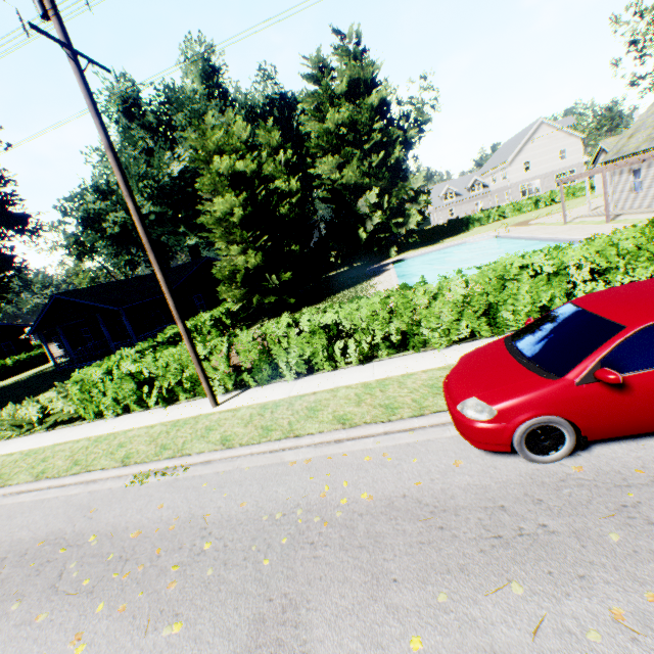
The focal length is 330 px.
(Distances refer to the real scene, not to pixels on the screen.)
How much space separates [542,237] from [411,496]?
76.4 ft

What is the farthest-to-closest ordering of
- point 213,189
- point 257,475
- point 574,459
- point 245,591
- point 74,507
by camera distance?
1. point 213,189
2. point 74,507
3. point 257,475
4. point 574,459
5. point 245,591

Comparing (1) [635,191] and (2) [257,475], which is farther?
(1) [635,191]

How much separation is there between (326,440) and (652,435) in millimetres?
4681

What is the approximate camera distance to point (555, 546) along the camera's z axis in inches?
128

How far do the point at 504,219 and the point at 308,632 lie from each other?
52.3 m

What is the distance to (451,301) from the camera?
8.11 metres

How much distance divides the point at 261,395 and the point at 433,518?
5.98m

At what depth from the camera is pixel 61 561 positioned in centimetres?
513

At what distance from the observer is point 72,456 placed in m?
8.81

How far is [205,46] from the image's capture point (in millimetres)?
30875

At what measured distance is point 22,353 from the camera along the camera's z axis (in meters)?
39.3

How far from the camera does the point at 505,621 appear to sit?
280 centimetres

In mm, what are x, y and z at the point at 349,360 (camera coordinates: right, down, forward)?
(622, 899, 8852)

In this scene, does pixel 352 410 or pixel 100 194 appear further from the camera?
pixel 100 194

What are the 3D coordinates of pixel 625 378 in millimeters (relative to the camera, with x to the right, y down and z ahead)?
(3483, 601, 3811)

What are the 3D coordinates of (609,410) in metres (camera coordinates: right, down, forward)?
(3.36, 0.99, 3.89)

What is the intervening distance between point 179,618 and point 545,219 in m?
37.8

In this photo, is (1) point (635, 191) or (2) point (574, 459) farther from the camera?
(1) point (635, 191)

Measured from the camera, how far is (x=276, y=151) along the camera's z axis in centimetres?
3275

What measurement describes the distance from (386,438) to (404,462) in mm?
724

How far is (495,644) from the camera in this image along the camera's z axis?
268cm

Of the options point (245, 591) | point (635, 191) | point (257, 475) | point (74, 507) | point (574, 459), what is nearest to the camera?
point (245, 591)
